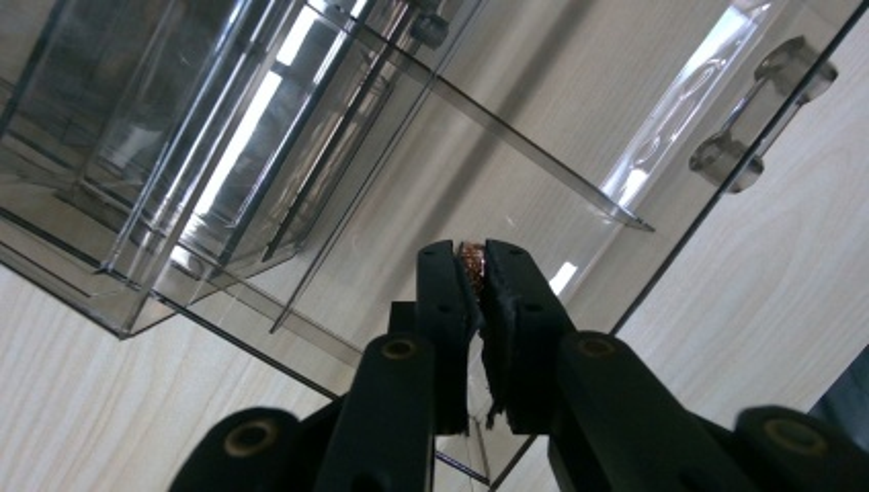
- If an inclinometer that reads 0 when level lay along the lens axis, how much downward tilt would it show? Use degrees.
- 81°
